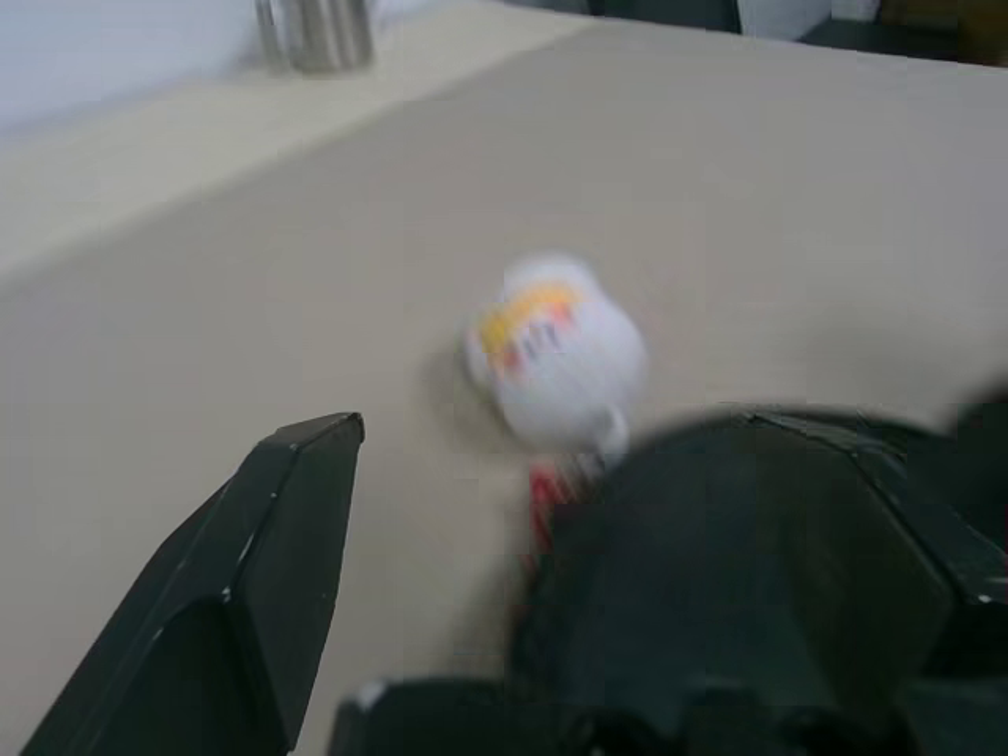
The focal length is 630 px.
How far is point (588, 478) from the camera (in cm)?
20.4
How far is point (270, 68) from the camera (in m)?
0.637
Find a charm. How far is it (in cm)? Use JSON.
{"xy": [555, 348], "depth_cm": 21.0}
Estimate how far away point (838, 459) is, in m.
0.078
